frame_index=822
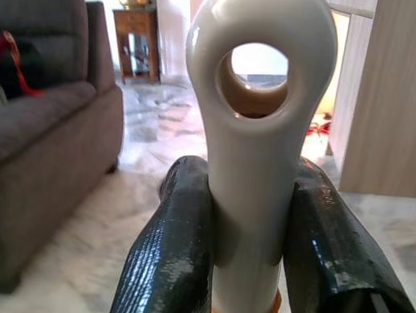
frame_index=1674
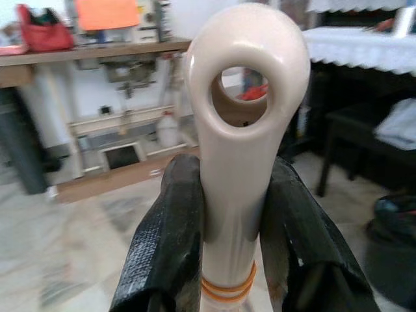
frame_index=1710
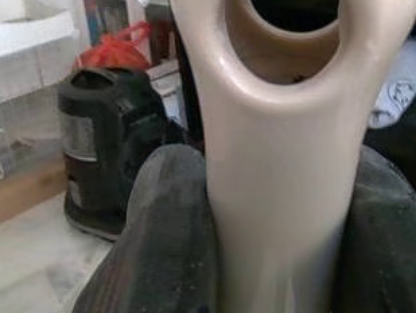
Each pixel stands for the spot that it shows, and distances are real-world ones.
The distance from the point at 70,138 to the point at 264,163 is 128.4 centimetres.
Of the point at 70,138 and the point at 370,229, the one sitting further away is the point at 70,138.
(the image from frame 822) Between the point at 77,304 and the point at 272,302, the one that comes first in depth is the point at 272,302.
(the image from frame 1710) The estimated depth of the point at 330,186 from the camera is 7.0 centimetres.
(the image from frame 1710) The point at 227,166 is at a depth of 7.1 centimetres.
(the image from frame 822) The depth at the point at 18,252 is 100.4 centimetres.
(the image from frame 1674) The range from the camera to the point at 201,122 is 6.5 centimetres.
